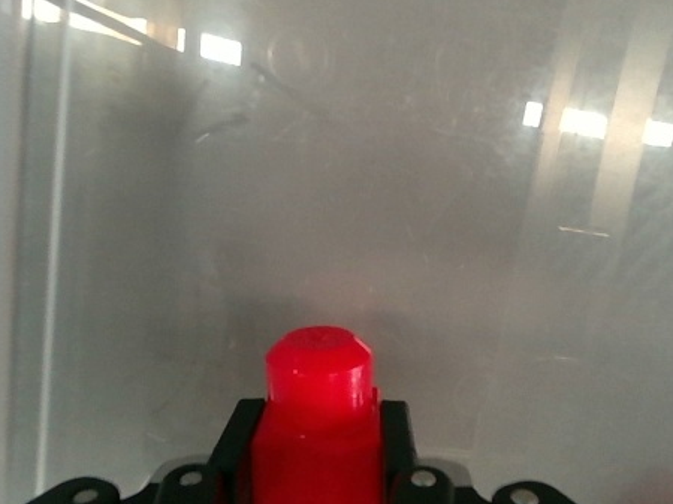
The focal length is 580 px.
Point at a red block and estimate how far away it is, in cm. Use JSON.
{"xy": [317, 471], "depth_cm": 13.5}
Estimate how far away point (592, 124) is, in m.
0.158
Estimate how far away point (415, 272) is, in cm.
16.9
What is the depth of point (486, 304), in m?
0.170
